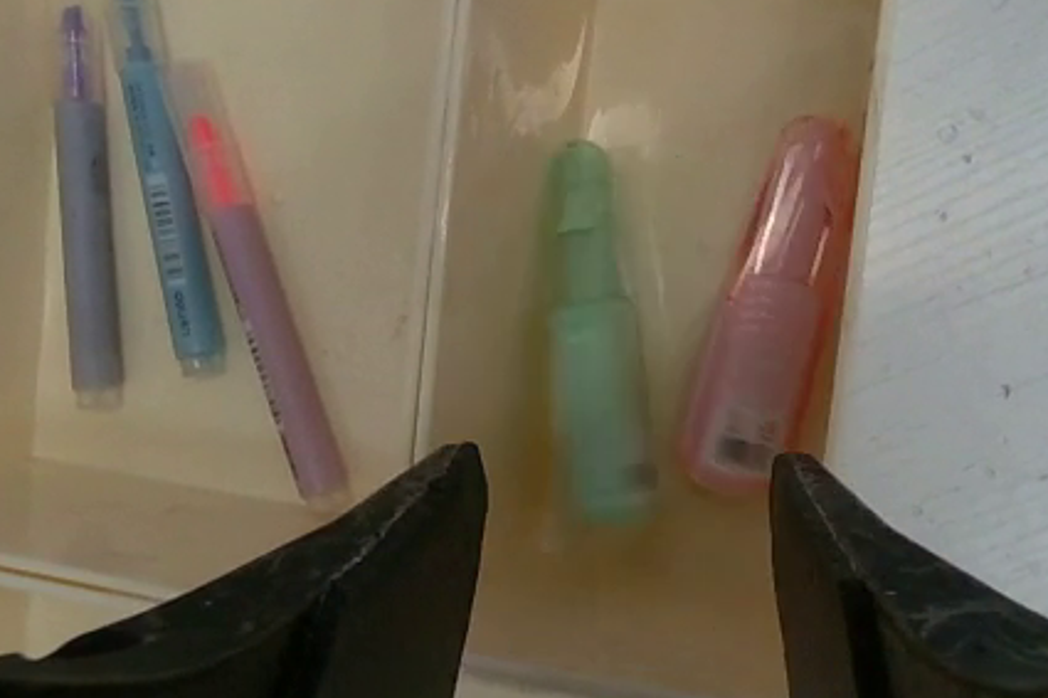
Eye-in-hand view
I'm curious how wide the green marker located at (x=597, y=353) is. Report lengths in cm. about 2.3 centimetres
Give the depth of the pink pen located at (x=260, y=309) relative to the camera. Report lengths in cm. about 24.2 centimetres
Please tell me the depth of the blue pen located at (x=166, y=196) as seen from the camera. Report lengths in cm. about 24.5 centimetres
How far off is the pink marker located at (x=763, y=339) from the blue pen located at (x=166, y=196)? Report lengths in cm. about 15.6 centimetres
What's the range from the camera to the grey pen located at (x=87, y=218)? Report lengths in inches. about 9.9 inches
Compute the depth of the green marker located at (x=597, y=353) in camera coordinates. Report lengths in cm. about 22.2 centimetres
